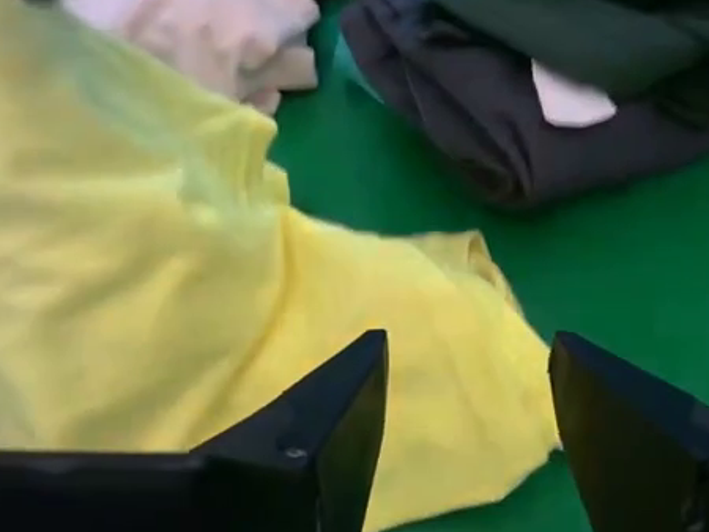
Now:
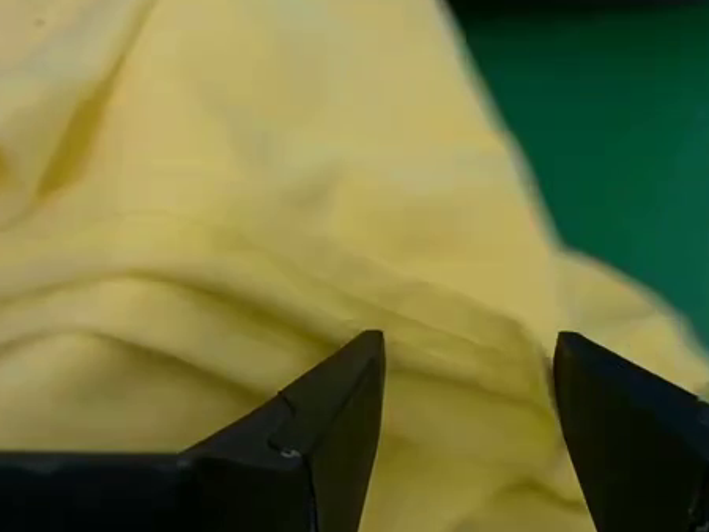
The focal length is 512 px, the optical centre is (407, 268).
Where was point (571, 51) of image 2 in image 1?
[649, 217]
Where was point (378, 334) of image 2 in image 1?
on the gripper
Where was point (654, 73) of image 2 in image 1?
out of view
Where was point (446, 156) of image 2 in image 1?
hidden
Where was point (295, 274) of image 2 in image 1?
out of view
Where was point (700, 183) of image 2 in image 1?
out of view
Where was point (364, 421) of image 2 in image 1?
on the gripper
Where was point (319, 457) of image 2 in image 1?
on the gripper
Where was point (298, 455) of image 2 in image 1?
on the gripper
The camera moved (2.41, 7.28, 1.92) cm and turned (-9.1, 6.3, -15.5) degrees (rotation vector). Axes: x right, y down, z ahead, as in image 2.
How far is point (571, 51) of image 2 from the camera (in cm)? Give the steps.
Same point in image 1: (649, 217)
Lens distortion: small
With the camera's turn undone = (649, 217) rotated by (9.1, -6.3, 15.5) degrees = (603, 196)
Disparity in y = 196 − 51 = 145 px
Pixels from centre = 196 − 268 = -72 px
Depth = (focal length × move down − pixels from centre × move ahead) ÷ disparity = (512 × 7.28 − (-72) × 1.92) ÷ 145 = (3727.36 − (-138.24)) ÷ 145 = 3865.6 ÷ 145 = 26.7 cm
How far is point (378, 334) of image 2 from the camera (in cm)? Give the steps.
Same point in image 1: it moves with the camera, so can't triangulate
Depth by eye ≈ 10.3 cm
